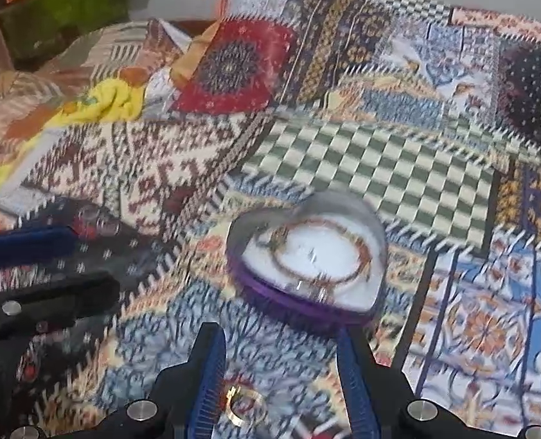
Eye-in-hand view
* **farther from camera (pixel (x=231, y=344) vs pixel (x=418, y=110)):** pixel (x=418, y=110)
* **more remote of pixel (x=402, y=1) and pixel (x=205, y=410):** pixel (x=402, y=1)
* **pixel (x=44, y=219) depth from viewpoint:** 0.296 metres
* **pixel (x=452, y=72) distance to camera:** 0.567 metres
